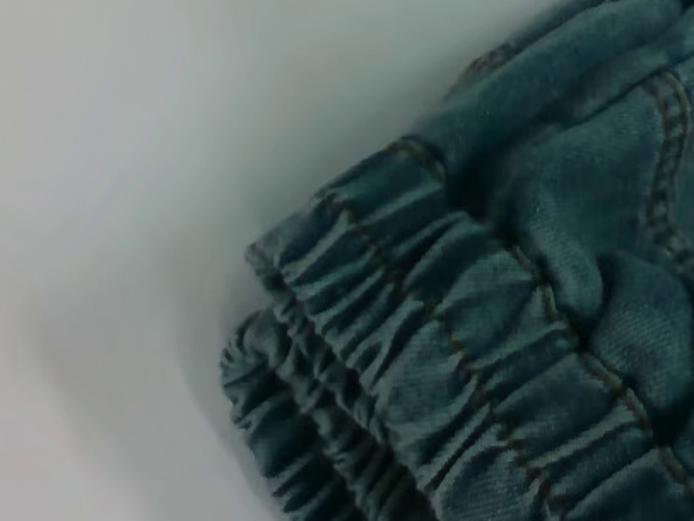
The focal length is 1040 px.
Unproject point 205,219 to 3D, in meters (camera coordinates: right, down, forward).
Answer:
(-0.030, -0.009, 0.225)

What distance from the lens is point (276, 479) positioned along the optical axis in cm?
19.7

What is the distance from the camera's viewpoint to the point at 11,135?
0.733 feet

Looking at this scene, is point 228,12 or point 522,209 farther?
point 228,12

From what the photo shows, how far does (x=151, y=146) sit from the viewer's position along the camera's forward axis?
0.230 meters

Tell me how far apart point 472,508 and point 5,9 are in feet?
0.499

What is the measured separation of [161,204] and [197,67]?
3.8 cm

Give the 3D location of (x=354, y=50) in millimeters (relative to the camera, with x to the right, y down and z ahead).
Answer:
(2, -52, 255)

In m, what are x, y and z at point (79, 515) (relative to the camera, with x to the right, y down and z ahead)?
(-0.049, 0.046, 0.193)

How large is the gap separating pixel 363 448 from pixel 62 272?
7.2cm

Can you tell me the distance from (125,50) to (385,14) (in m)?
0.066

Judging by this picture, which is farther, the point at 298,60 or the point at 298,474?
the point at 298,60

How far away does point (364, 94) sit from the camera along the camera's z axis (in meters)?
0.250

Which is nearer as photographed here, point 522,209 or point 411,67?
point 522,209

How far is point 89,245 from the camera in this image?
0.216 metres

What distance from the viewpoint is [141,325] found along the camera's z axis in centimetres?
21.0

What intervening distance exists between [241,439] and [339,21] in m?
0.110

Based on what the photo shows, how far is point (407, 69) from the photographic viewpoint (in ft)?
0.842

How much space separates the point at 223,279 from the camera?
8.61 inches

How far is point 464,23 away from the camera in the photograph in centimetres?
26.7

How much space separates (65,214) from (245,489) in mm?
68
